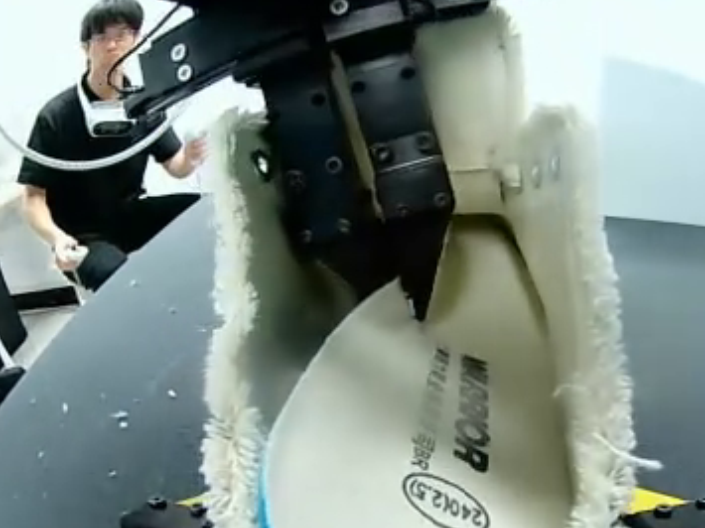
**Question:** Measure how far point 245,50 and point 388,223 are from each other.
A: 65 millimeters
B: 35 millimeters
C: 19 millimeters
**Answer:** A

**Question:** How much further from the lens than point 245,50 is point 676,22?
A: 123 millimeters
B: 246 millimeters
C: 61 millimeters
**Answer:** A

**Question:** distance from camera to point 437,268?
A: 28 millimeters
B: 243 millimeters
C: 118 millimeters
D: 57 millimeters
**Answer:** C

